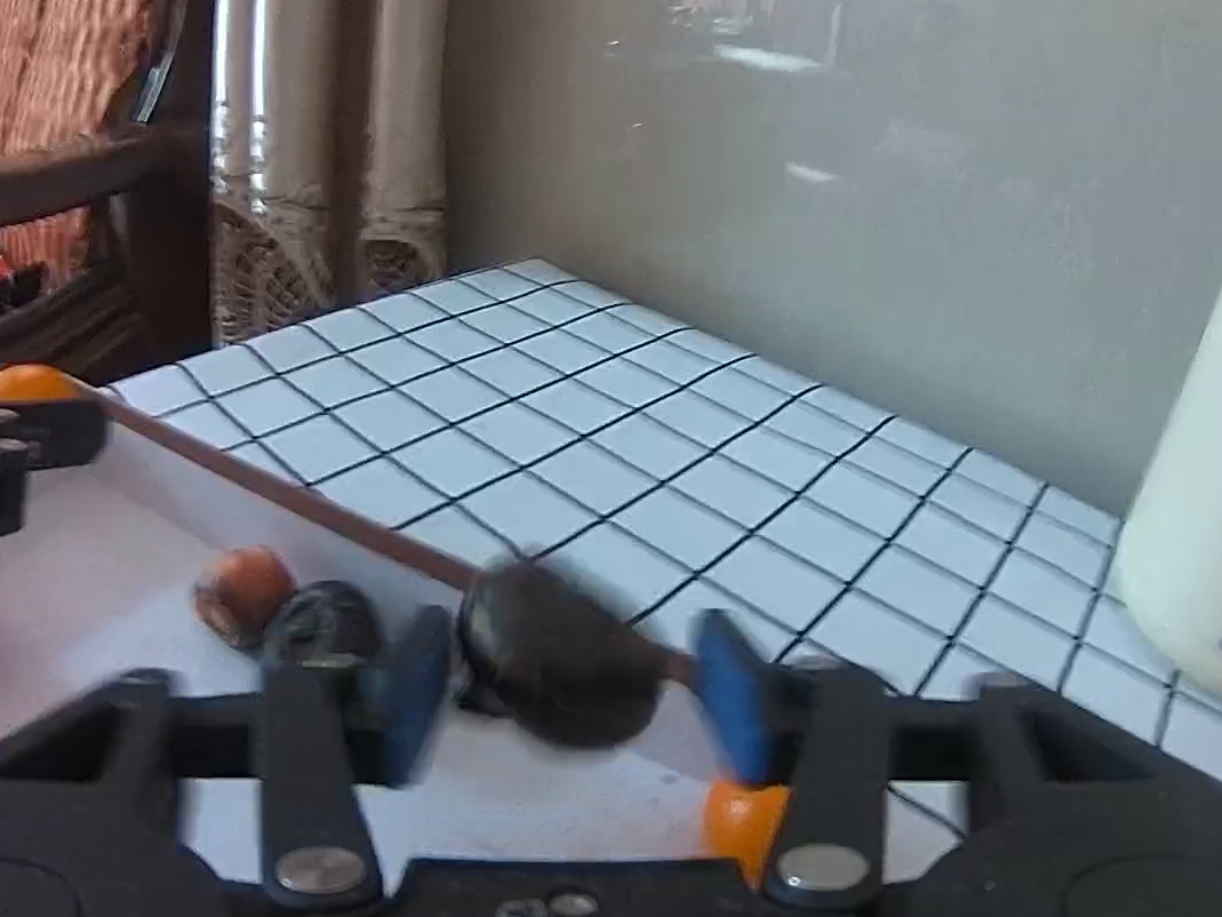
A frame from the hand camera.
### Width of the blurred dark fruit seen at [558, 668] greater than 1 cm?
Yep

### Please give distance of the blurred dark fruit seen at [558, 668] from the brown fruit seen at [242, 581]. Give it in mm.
163 mm

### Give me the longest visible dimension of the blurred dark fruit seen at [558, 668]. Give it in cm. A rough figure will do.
4 cm

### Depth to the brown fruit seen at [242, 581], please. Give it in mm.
250 mm

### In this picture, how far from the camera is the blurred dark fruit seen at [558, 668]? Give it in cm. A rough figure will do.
12 cm

